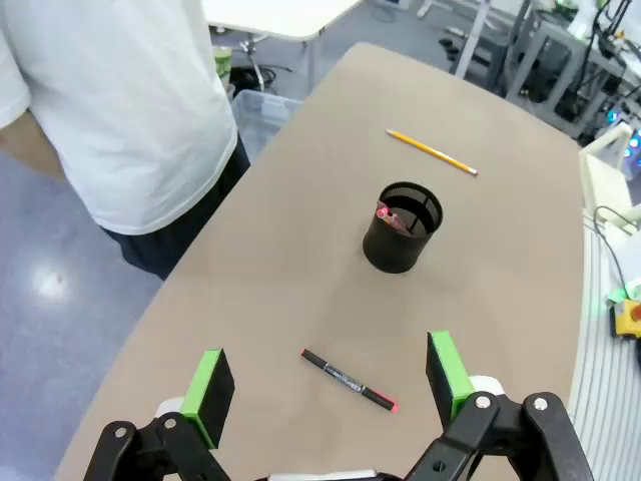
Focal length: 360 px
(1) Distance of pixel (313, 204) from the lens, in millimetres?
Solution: 542 millimetres
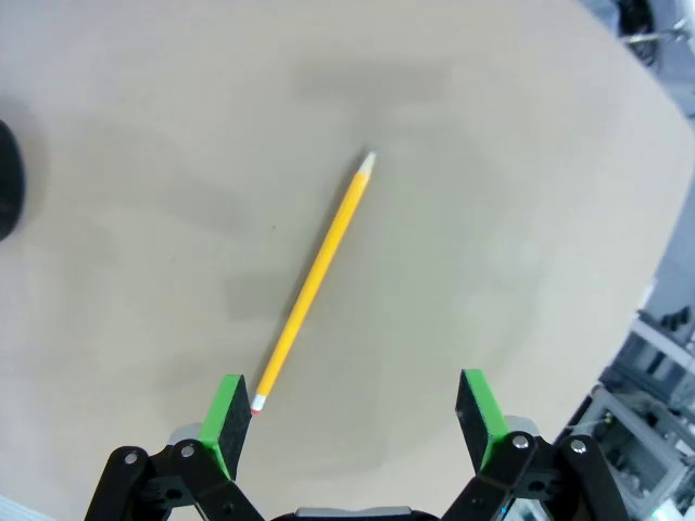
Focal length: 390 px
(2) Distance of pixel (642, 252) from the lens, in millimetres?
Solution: 280 millimetres
